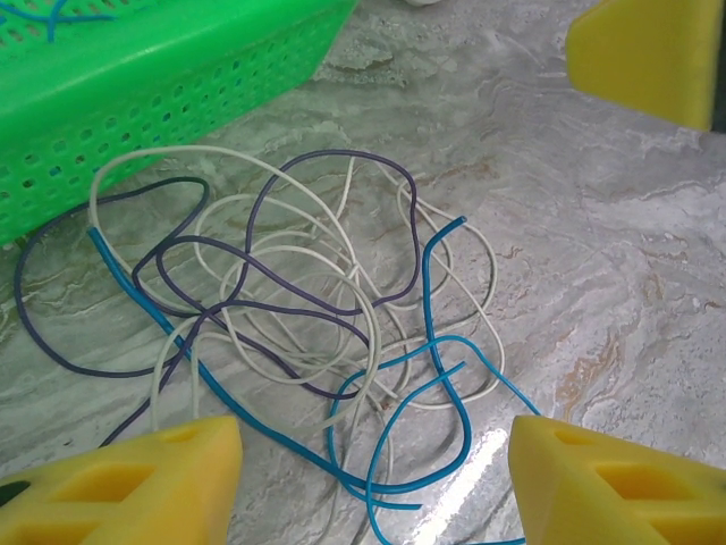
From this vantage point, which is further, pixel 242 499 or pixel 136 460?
pixel 242 499

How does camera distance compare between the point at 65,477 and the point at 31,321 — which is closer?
the point at 65,477

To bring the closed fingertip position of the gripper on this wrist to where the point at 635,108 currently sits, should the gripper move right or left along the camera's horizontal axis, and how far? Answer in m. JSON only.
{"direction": "right", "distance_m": 0.060}

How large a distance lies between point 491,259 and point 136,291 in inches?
6.03

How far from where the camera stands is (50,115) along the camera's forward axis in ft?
0.266

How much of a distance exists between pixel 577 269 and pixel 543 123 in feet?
0.304

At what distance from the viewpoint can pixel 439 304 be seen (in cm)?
19.9

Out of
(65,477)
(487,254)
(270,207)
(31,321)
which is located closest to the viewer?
(65,477)

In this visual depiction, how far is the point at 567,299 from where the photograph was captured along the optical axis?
22.2 cm

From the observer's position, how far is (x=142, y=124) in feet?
0.446

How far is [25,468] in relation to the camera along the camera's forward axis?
13.6 cm

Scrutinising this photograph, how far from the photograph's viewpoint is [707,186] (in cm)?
28.8

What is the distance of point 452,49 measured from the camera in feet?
0.856

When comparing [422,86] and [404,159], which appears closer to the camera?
[404,159]

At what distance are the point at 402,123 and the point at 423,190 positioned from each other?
0.039 m

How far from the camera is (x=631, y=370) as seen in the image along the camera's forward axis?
0.716 ft

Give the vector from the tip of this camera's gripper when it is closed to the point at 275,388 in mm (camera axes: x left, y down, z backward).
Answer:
(36, 8, -73)

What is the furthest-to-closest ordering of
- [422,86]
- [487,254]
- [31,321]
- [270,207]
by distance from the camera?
[422,86] > [487,254] > [270,207] > [31,321]

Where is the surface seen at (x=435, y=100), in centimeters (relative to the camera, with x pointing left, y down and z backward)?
(-3.6, -9.4, -24.2)

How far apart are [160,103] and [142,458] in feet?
0.343

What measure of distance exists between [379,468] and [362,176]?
12.7cm

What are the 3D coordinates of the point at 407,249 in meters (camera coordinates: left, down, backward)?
(-0.018, -0.011, -0.204)

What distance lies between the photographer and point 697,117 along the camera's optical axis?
91 mm

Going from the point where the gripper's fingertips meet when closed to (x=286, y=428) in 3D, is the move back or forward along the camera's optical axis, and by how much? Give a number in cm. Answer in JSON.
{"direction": "forward", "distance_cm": 7.0}

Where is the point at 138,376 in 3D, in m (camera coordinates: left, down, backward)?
(0.080, 0.036, -0.154)

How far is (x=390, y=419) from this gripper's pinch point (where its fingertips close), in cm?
7.3

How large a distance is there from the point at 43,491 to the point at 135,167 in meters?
0.131
